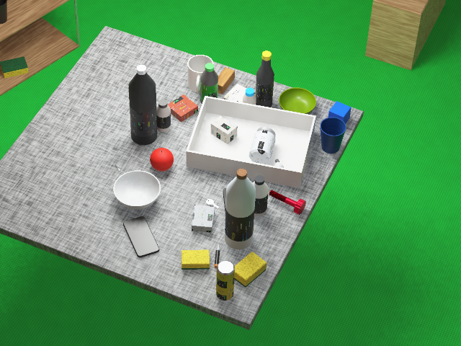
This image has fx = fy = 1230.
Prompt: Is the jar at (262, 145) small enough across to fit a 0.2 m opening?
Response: Yes.

